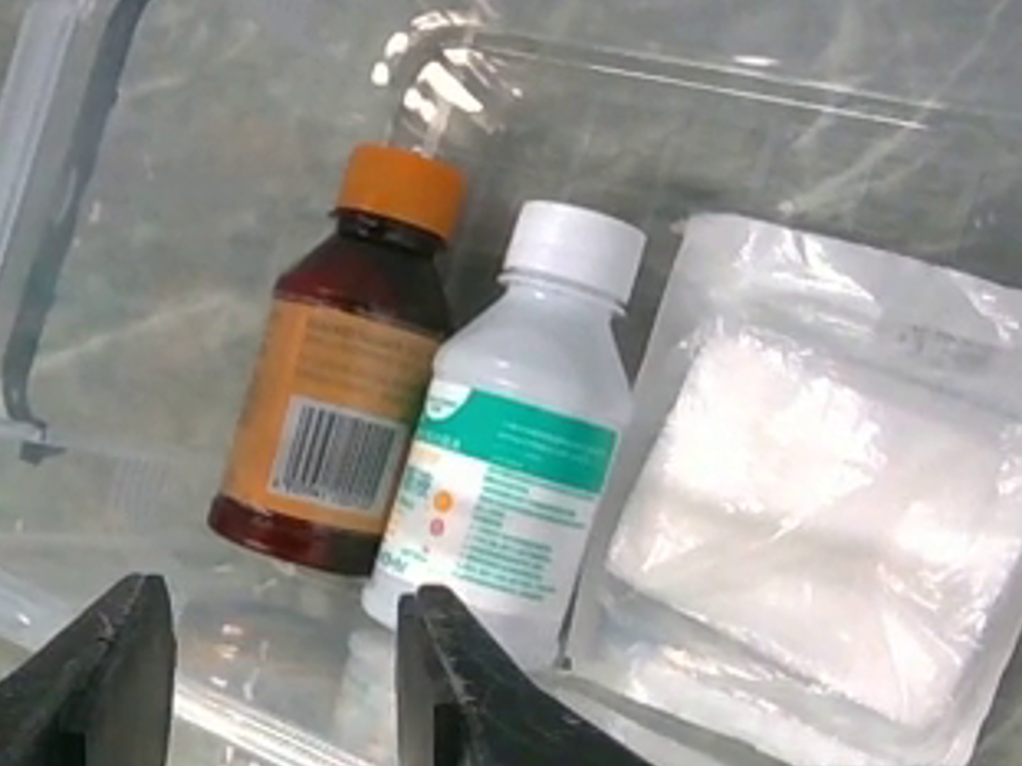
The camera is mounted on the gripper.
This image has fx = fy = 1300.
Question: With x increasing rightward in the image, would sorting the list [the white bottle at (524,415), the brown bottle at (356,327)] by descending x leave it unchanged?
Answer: yes

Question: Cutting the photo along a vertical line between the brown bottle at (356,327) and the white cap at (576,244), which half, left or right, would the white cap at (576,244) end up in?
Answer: right

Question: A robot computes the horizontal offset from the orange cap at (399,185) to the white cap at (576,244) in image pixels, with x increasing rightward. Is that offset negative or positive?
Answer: positive

